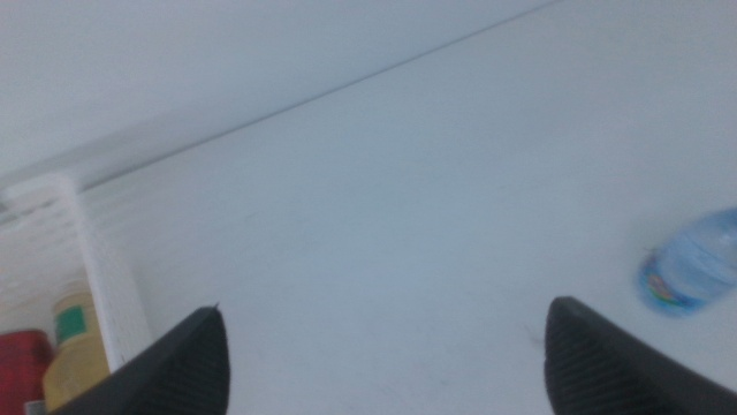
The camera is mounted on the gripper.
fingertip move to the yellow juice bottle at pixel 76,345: Left: 0.249 m, down: 0.193 m and forward: 0.271 m
